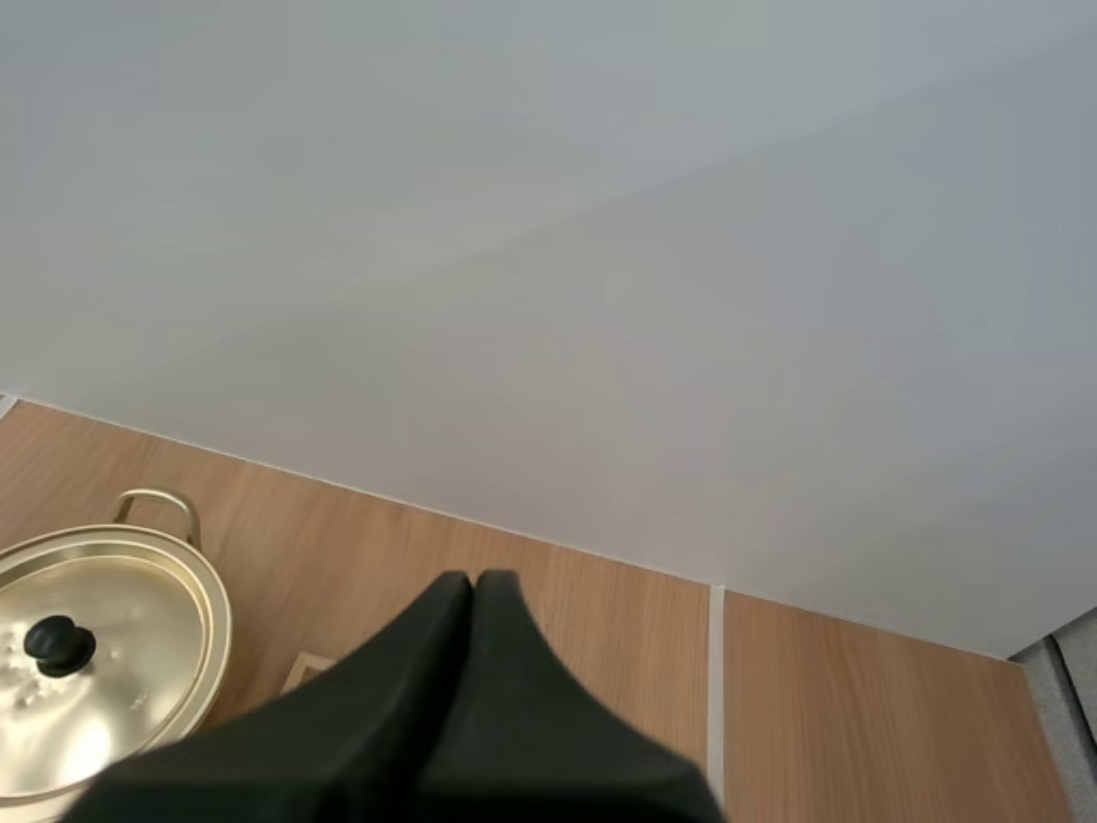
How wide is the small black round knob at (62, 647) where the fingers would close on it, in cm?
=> I'd say 3.3 centimetres.
